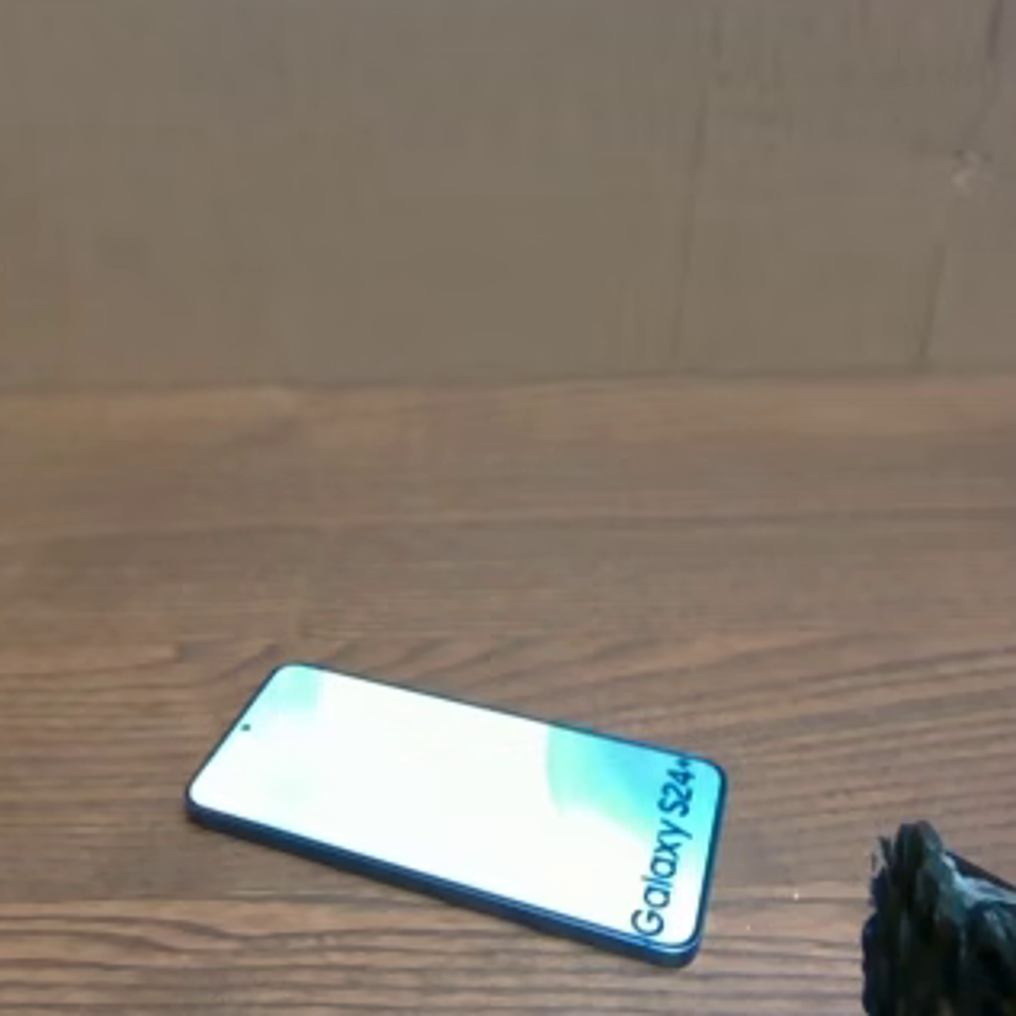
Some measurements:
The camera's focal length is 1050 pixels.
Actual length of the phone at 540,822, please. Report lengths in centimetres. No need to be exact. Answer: Roughly 16 cm
